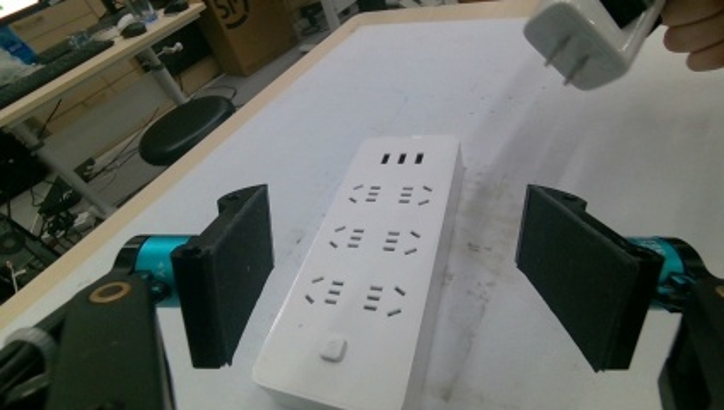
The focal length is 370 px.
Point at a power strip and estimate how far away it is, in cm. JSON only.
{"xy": [345, 351], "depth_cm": 19.6}
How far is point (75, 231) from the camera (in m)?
1.62
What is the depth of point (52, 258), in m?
1.34
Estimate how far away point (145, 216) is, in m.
0.39
